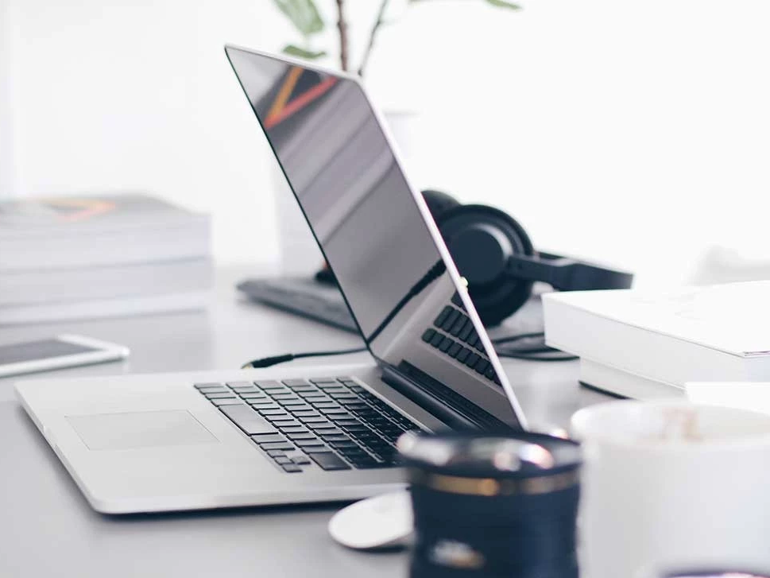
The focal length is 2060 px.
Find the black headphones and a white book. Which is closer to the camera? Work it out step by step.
Black headphones: pixel (506, 258), depth ≈ 128.6 cm
White book: pixel (39, 281), depth ≈ 142.4 cm
Compare the depths: 128.6 < 142.4
Closer to the camera: black headphones
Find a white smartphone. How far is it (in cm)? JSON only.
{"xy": [9, 359], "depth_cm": 125.5}
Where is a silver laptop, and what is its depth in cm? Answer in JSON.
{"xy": [302, 403], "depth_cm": 109.8}
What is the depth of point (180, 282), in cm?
146.7
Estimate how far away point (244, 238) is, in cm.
183.6
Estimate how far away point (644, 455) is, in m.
0.80
